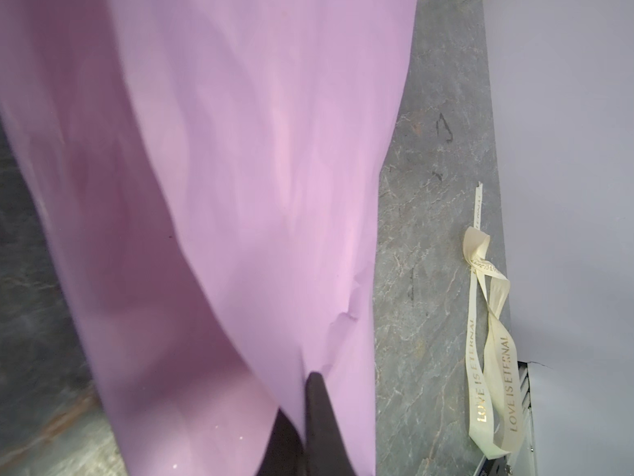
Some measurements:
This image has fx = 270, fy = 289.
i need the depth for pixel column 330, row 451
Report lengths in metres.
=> Approximately 0.064m.
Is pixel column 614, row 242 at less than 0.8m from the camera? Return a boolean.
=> True
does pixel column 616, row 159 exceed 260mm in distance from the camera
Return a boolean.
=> True
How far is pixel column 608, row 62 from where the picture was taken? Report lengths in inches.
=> Approximately 18.5in.
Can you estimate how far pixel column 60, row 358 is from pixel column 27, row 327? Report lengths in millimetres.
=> Approximately 15mm.
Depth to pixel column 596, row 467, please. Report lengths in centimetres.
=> Approximately 54.7cm.
